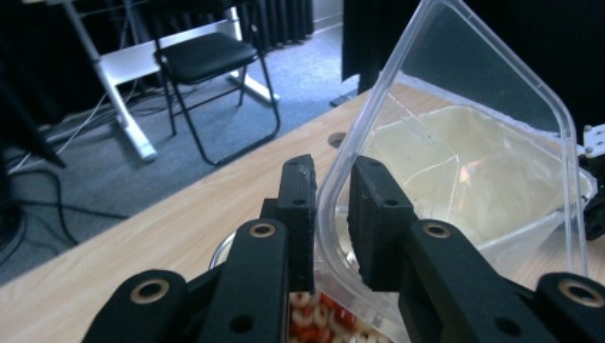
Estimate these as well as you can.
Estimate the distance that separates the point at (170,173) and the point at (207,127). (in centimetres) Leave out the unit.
36.0
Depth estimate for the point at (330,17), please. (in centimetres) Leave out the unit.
268.8
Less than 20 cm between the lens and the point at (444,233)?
Yes
